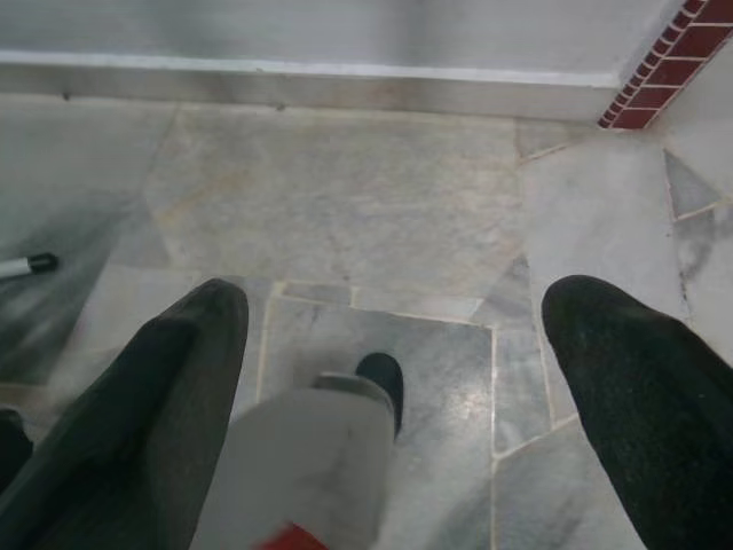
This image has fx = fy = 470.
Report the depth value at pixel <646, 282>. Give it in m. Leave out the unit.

0.637

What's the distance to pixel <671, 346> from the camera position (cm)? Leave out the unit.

6.8

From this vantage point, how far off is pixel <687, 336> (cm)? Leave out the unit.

7.0

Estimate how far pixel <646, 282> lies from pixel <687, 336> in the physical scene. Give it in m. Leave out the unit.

0.658

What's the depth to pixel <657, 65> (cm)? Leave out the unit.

56.0

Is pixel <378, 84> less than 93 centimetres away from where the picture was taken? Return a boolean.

True

